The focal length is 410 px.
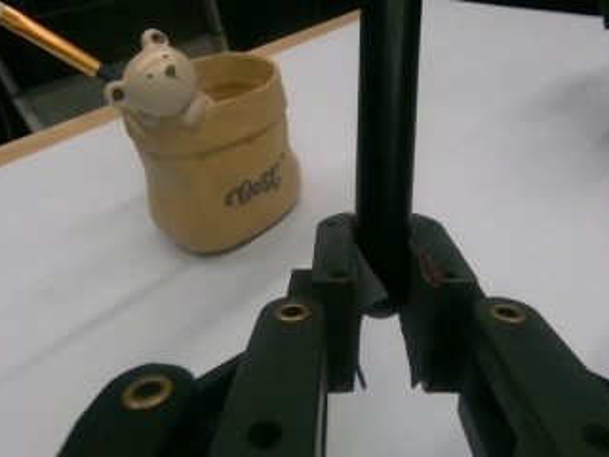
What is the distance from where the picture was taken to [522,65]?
0.353 meters

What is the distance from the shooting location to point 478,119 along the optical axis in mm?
293

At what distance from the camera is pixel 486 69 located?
35.8 centimetres

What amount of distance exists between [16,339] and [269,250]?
0.122 m

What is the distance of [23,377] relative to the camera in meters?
0.180

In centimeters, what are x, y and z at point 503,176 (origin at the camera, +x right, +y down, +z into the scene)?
(11.9, -3.1, 23.9)

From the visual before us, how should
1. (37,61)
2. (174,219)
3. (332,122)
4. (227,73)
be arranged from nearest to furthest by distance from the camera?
1. (174,219)
2. (227,73)
3. (332,122)
4. (37,61)

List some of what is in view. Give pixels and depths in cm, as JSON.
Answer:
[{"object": "black rod", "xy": [389, 143], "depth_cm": 7.7}, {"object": "brush", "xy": [46, 39], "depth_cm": 17.5}]

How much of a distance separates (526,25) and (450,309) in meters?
0.489

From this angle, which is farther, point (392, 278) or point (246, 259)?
point (246, 259)

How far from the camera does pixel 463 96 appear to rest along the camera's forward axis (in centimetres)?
32.3

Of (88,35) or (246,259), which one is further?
(88,35)

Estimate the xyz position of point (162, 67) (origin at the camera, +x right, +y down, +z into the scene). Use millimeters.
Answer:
(-53, -60, 158)

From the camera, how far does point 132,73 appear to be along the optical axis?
15.9 cm

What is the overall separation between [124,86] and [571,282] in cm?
20.2

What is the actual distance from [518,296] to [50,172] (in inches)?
12.65

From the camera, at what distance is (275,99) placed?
0.197 meters

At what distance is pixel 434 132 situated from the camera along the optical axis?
287mm
